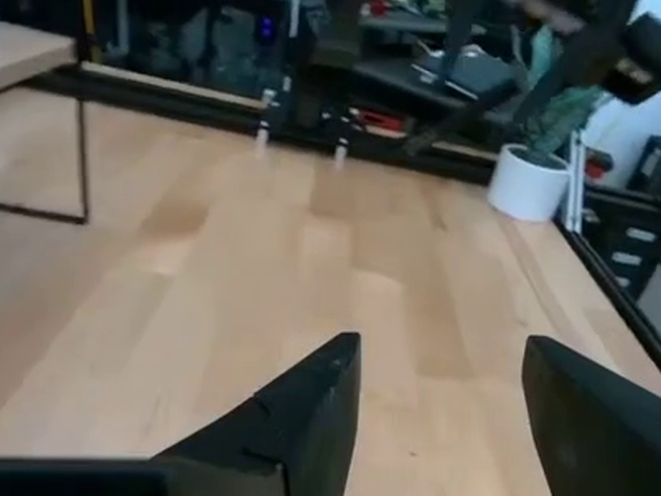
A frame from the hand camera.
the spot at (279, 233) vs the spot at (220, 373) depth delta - 7.1 in
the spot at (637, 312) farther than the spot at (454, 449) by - 7.5 in
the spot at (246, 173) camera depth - 25.1 in
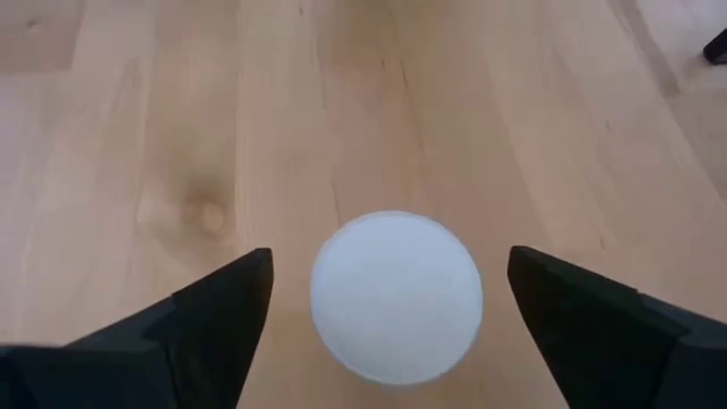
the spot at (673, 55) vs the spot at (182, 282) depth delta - 2.4 in
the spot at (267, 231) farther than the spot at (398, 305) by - 3.0 in
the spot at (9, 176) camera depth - 6.9 in
